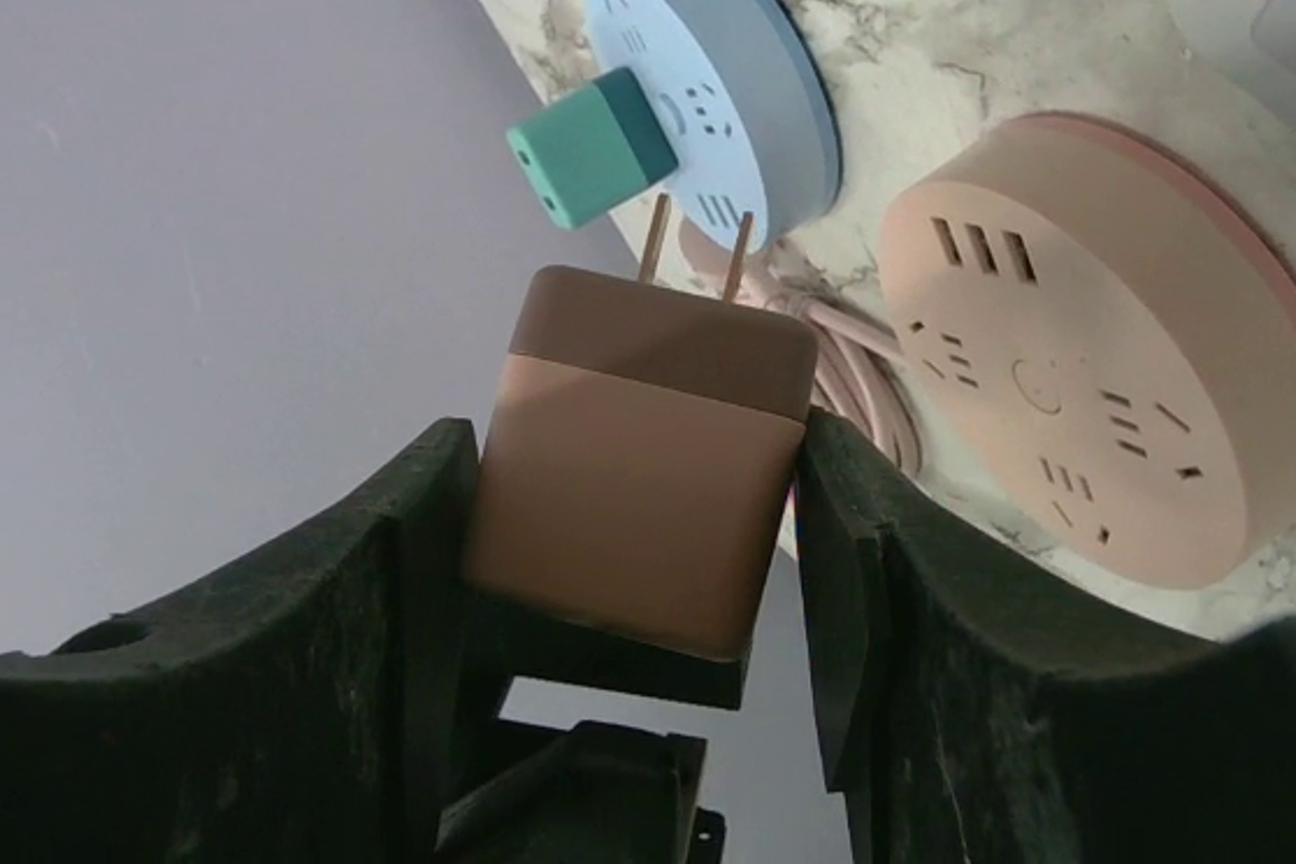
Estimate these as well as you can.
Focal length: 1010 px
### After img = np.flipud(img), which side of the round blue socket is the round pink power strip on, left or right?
Right

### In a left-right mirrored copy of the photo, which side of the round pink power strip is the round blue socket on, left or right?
Right

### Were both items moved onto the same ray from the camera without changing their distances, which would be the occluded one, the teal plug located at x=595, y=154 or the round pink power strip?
The teal plug

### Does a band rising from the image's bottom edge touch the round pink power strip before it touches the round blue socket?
Yes

